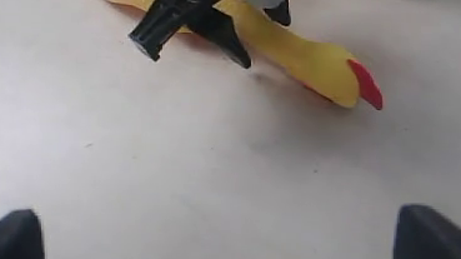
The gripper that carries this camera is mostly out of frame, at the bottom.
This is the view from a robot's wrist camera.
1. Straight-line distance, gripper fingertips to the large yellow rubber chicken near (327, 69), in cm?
33.6
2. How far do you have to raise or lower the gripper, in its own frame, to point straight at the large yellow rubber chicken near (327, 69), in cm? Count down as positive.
7.1
